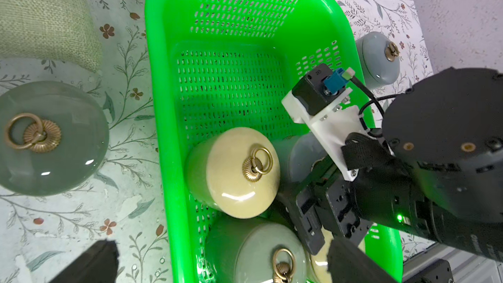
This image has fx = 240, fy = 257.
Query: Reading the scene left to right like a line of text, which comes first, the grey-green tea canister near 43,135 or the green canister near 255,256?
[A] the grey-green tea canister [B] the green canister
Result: [A]
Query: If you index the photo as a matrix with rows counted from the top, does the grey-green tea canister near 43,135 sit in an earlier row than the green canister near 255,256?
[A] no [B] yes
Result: [B]
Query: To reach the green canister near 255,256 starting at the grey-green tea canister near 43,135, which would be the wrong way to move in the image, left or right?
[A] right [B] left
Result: [B]
